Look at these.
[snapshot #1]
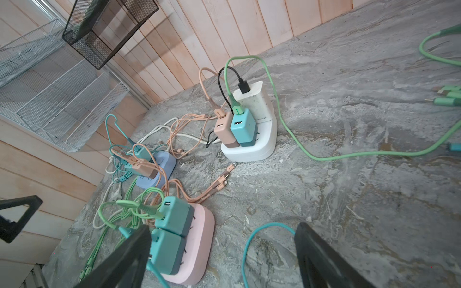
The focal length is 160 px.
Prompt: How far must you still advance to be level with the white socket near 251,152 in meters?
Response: 0.164 meters

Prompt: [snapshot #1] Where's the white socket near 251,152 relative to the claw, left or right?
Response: Right

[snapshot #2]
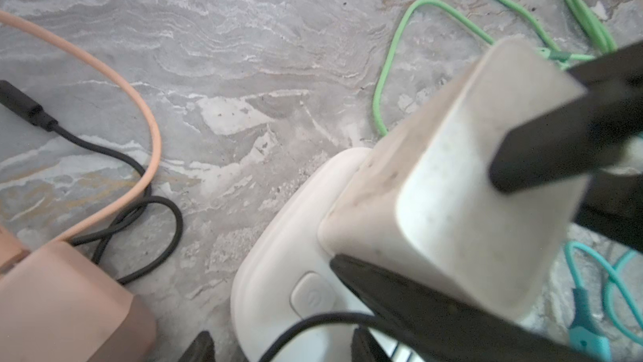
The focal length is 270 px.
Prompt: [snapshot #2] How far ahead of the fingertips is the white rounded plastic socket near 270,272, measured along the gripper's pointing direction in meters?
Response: 0.013 meters

